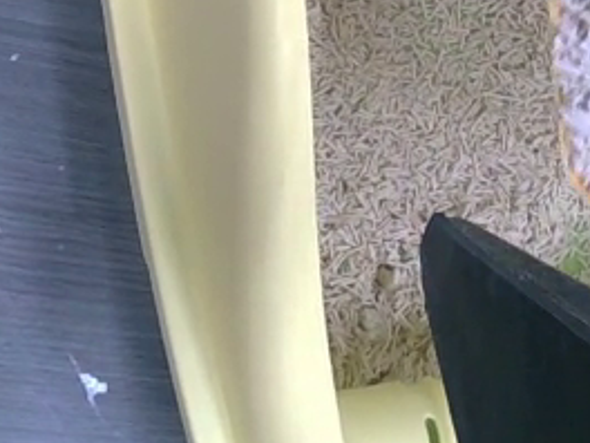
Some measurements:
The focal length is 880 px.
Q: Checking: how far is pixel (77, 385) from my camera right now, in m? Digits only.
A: 0.325
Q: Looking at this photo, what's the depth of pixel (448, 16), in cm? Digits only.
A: 36.5
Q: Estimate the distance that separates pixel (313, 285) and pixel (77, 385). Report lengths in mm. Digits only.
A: 137
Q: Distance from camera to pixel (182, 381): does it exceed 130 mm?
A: Yes
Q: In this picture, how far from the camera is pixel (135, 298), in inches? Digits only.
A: 13.1
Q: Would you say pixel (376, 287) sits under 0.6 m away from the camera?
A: Yes
